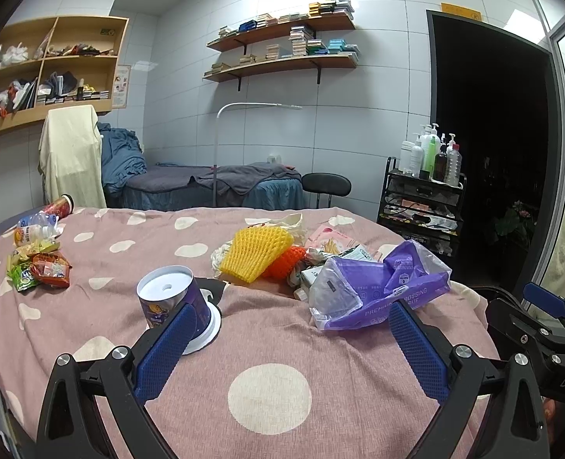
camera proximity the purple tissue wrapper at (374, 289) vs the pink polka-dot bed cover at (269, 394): the pink polka-dot bed cover
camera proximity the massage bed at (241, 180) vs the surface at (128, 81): the massage bed at (241, 180)
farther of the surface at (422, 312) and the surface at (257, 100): the surface at (257, 100)
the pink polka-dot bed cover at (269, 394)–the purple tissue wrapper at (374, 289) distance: 15 cm
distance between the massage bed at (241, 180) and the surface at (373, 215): 87 cm
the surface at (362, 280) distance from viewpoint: 25 cm
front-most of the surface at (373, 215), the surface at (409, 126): the surface at (409, 126)
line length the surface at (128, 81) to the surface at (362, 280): 336 cm
